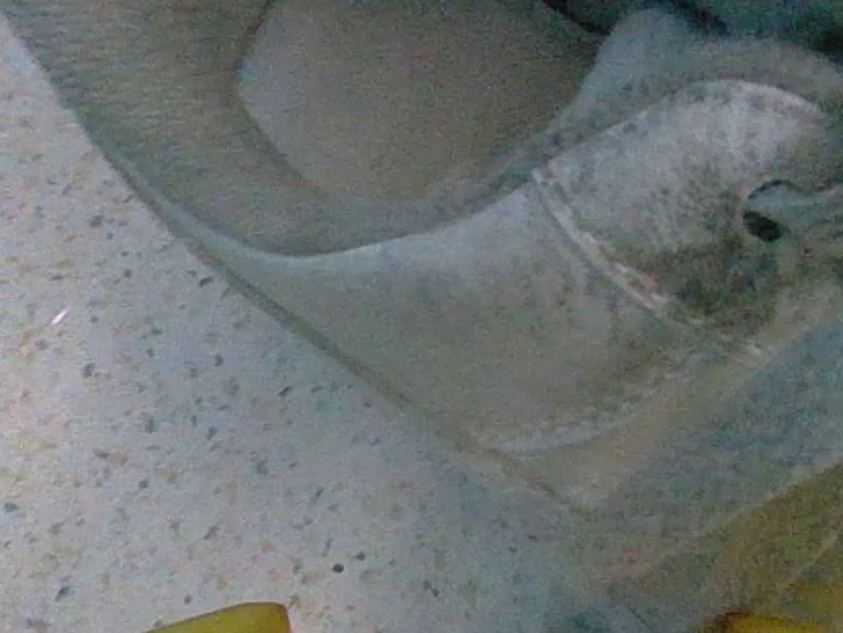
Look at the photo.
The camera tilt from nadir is 26°.
